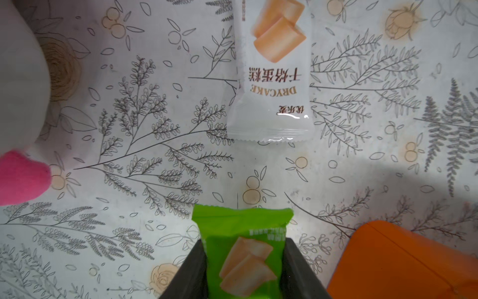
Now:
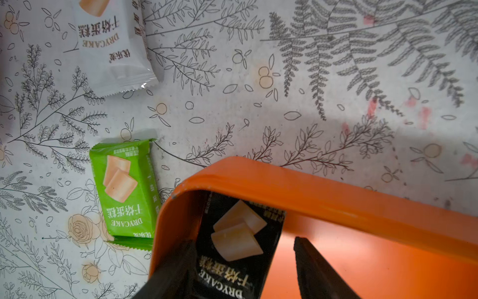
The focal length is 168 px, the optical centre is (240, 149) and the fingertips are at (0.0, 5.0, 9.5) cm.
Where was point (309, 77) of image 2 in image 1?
[448, 159]
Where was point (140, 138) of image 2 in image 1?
[270, 189]
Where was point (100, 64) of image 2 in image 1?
[262, 112]
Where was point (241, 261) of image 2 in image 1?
out of view
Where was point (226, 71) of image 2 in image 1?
[377, 139]
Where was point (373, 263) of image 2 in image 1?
out of view
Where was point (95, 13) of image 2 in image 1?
[271, 57]
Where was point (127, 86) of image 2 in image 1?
[276, 136]
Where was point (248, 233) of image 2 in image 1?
out of view
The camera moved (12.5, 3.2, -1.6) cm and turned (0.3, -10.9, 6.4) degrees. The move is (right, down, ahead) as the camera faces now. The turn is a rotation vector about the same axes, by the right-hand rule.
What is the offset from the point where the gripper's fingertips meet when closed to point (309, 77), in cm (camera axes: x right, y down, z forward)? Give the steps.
Match in image 1: (448, 159)
Lens distortion: small
Without the rotation = (448, 159) rotated by (-0.3, 10.9, -6.4) degrees = (555, 130)
Parallax in x = 555 - 309 = 246 px
Pixels from centre = 555 - 240 = 315 px
Depth = (focal length * move right - pixels from centre * move ahead) / parallax = (168 * 12.5 - 315 * (-1.6)) / 246 = (2100 - (-504)) / 246 = 2604 / 246 = 10.6 cm
Right of the camera ~ 4.4 cm
Down from the camera ~ -4.3 cm
Offset = (right, down, depth) - fingertips = (4.4, -4.3, 10.6) - (0.0, 5.0, 9.5) = (4.4, -9.3, 1.1) cm
Is that point where the fingertips would close? no
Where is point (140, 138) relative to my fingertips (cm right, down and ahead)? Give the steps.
Match in image 1: (270, 189)
Lens distortion: small
Without the rotation = (270, 189) rotated by (-0.3, 10.9, -6.4) degrees = (309, 187)
Parallax in x = 309 - 140 = 169 px
Pixels from centre = 309 - 240 = 69 px
Depth = (focal length * move right - pixels from centre * move ahead) / parallax = (168 * 12.5 - 69 * (-1.6)) / 169 = (2100 - (-110.4)) / 169 = 2210.4 / 169 = 13.1 cm
Right of the camera = (x - centre x) * depth / focal length = (140 - 240) * 13.1 / 168 = -7.8 cm
Down from the camera = (y - centre y) * depth / focal length = (138 - 149) * 13.1 / 168 = -0.9 cm
Offset = (right, down, depth) - fingertips = (-7.8, -0.9, 13.1) - (0.0, 5.0, 9.5) = (-7.8, -5.9, 3.6) cm
Is that point where the fingertips would close? no
